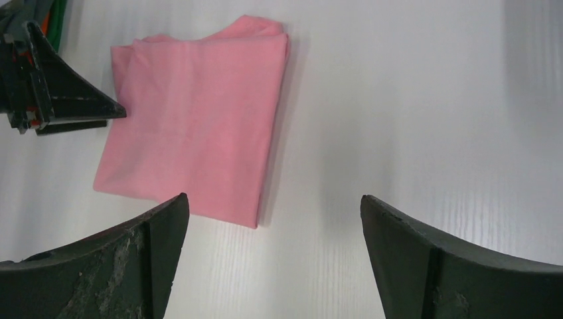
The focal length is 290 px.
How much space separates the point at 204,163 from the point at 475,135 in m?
0.275

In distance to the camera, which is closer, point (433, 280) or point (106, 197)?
point (433, 280)

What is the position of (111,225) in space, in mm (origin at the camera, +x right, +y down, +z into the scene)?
(-231, 87, 387)

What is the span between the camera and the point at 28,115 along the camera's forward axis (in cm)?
28.4

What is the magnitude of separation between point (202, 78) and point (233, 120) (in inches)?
2.77

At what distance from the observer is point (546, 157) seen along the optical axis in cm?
22.2

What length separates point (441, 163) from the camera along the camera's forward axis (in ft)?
0.818

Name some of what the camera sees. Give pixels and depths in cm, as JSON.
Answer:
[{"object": "whole pink shirt", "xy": [192, 119], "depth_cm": 35.1}]

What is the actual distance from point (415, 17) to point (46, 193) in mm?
564

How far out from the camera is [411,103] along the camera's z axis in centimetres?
26.5

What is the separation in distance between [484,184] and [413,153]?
0.060 meters

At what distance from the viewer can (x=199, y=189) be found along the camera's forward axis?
0.336 meters

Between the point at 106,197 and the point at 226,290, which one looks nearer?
the point at 226,290

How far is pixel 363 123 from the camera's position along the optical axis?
0.279 meters

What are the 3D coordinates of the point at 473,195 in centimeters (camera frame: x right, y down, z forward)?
(16.0, 2.9, 23.7)

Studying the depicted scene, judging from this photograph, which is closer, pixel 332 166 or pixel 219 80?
pixel 332 166

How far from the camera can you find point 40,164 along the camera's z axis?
0.465 meters

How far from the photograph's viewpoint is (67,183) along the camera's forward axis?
43.4 cm
